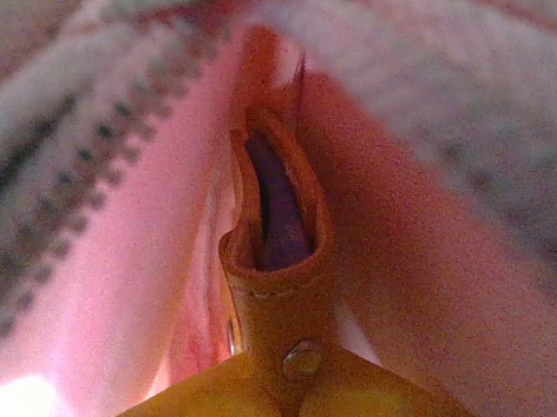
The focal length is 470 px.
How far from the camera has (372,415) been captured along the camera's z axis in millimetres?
66

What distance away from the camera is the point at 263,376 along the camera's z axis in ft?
0.254

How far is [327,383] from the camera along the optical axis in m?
0.075

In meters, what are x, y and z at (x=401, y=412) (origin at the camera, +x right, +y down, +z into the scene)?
(0.018, 0.029, 0.067)

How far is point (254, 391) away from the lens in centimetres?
7.3

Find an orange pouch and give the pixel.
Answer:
[279, 270]

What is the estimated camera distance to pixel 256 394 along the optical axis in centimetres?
7.2

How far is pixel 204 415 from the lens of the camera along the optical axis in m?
0.069

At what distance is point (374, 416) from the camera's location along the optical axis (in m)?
0.066

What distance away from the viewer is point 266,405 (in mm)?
69

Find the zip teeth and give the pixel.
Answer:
[79, 186]
